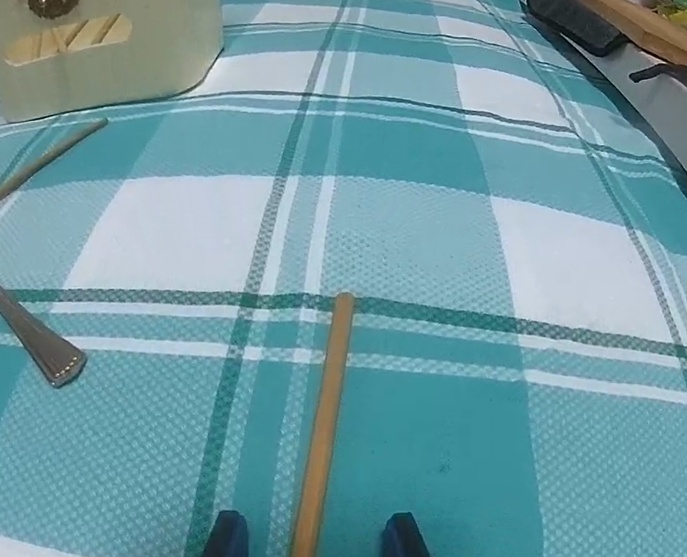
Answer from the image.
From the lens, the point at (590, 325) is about 17.0 cm away.
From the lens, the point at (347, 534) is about 11.2 cm away.
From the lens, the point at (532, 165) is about 24.8 cm away.
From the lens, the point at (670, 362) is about 16.1 cm away.
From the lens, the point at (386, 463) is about 12.7 cm away.
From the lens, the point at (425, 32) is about 40.7 cm away.
